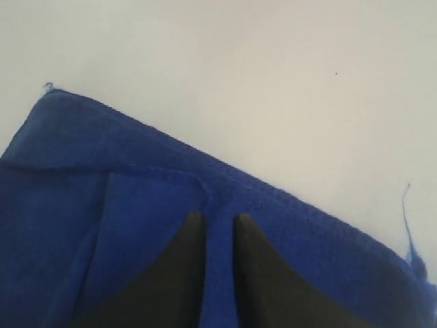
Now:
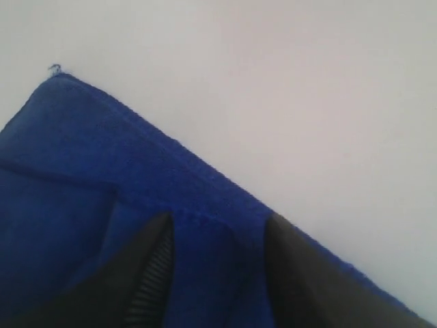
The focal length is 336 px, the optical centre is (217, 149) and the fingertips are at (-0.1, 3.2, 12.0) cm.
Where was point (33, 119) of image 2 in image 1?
[35, 129]
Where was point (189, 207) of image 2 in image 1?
[165, 168]
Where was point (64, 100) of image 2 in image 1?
[59, 110]
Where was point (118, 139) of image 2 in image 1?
[107, 133]
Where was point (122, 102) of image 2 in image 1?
[106, 105]
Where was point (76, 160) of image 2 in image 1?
[75, 154]
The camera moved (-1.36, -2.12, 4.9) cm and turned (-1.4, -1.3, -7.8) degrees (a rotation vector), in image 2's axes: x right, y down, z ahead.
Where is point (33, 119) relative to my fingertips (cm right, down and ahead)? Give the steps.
In image 1: (35, 129)
Lens distortion: small
Without the rotation = (35, 129) rotated by (1.4, 1.3, 7.8) degrees = (49, 97)
Disparity in y = 97 - 119 = -22 px
Pixels from centre = 97 - 149 = -52 px
Depth = (focal length * move down - pixels from centre * move ahead) / disparity = (336 * (-2.12) - (-52) * 4.9) / (-22) = (-712.32 - (-254.8)) / (-22) = -457.52 / (-22) = 20.8 cm
Right of the camera = (x - centre x) * depth / focal length = (33 - 217) * 20.8 / 336 = -11.4 cm
Down from the camera = (y - centre y) * depth / focal length = (119 - 149) * 20.8 / 336 = -1.9 cm
From the fingertips = (right, down, depth) - fingertips = (-11.4, -1.9, 20.8) - (-0.1, 3.2, 12.0) = (-11.3, -5.1, 8.8) cm
Would the fingertips close on that exact spot? no
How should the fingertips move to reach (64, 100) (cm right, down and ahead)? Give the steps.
In image 1: (59, 110)
Lens distortion: small
Without the rotation = (59, 110) rotated by (1.4, 1.3, 7.8) degrees = (75, 82)
Disparity in y = 82 - 100 = -18 px
Pixels from centre = 82 - 149 = -67 px
Depth = (focal length * move down - pixels from centre * move ahead) / disparity = (336 * (-2.12) - (-67) * 4.9) / (-18) = (-712.32 - (-328.3)) / (-18) = -384.02 / (-18) = 21.3 cm
Right of the camera = (x - centre x) * depth / focal length = (64 - 217) * 21.3 / 336 = -9.7 cm
Down from the camera = (y - centre y) * depth / focal length = (100 - 149) * 21.3 / 336 = -3.1 cm
From the fingertips = (right, down, depth) - fingertips = (-9.7, -3.1, 21.3) - (-0.1, 3.2, 12.0) = (-9.6, -6.3, 9.3) cm
Would the fingertips close on that exact spot? no
